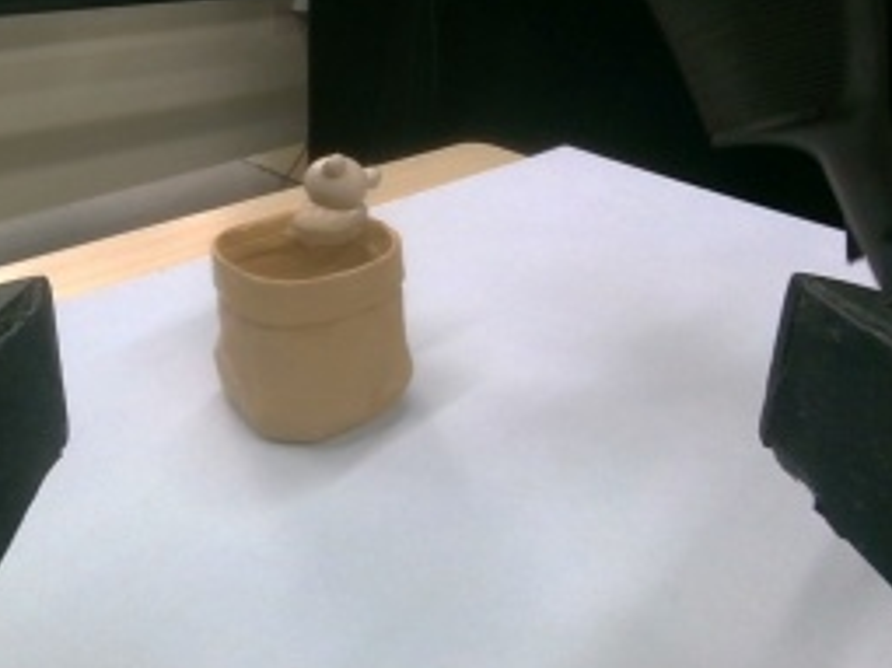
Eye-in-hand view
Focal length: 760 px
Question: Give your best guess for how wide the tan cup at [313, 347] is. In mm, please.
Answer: 73 mm

